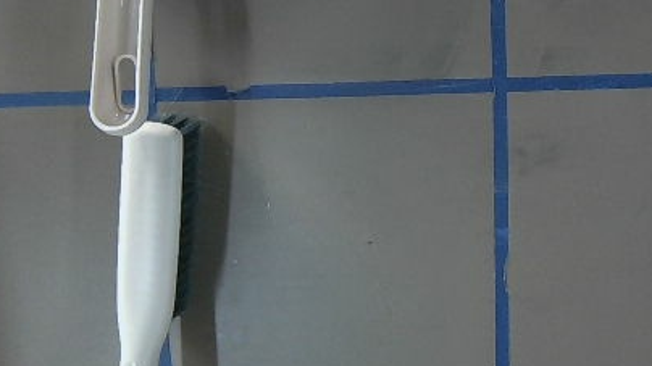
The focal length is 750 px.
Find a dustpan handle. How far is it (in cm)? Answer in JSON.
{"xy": [121, 60], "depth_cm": 46.1}
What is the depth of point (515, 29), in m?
0.509
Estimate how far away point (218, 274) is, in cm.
53.5
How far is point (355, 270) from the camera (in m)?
0.531
